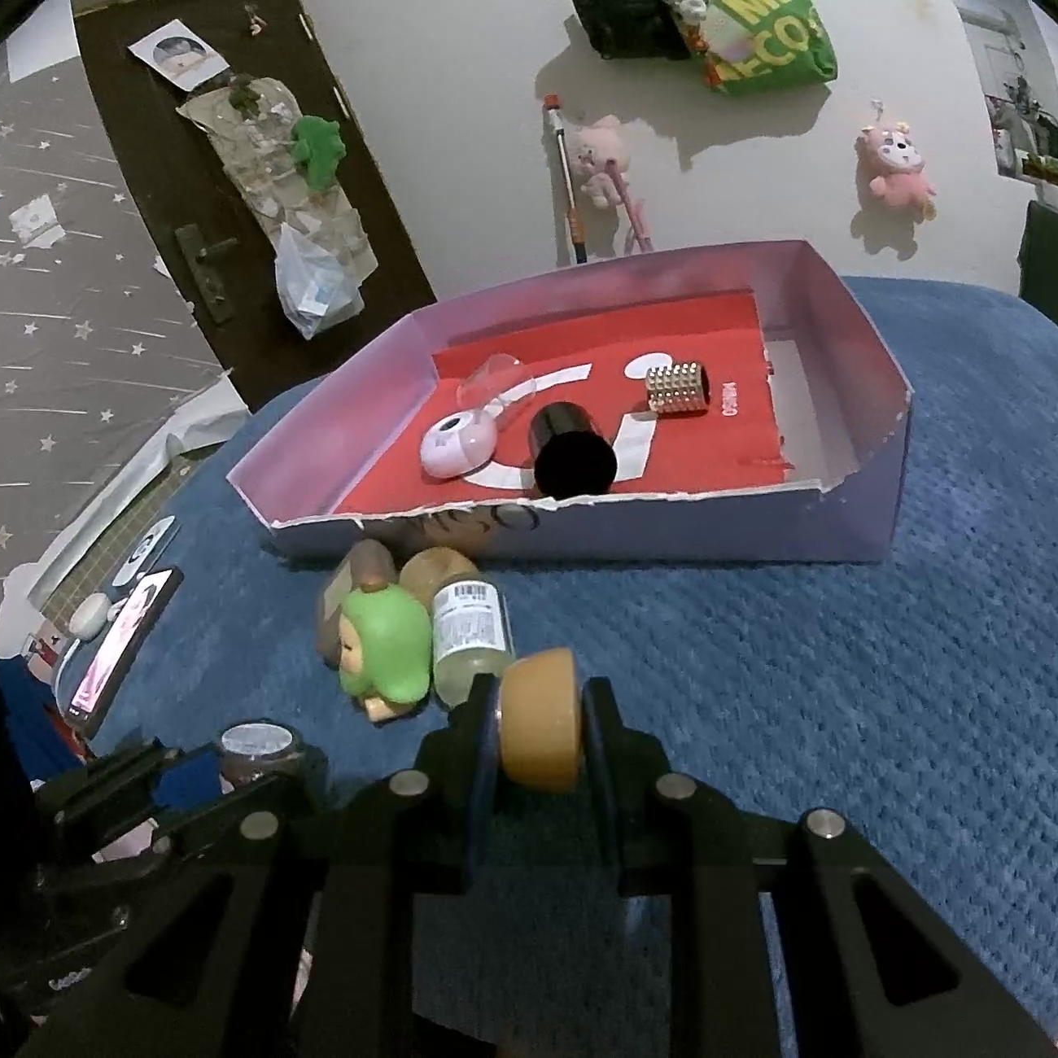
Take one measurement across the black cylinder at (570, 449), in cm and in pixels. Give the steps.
True size ≈ 3.3 cm
Endpoints: (532, 454), (610, 444)
Apparent size = sqrt((610 - 532)^2 + (454 - 444)^2) = 79 px
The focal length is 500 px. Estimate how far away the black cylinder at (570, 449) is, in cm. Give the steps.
Depth = focal length * true size / apparent size = 500 * 3.3 / 79 = 20.9 cm
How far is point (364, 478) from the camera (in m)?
0.316
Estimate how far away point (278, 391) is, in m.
0.988
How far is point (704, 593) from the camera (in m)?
0.169
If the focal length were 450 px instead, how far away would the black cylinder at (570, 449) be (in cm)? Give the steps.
Depth = focal length * true size / apparent size = 450 * 3.3 / 79 = 18.8 cm
